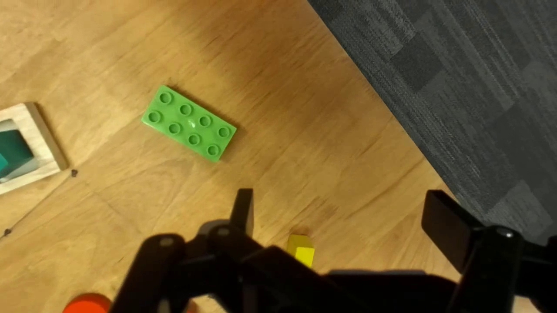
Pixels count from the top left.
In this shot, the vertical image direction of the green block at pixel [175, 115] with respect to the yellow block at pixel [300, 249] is up.
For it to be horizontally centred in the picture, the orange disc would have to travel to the right.
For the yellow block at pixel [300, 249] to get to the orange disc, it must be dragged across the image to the left.
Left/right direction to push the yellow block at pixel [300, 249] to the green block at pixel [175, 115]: left.
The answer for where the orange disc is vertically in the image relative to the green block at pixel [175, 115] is down.
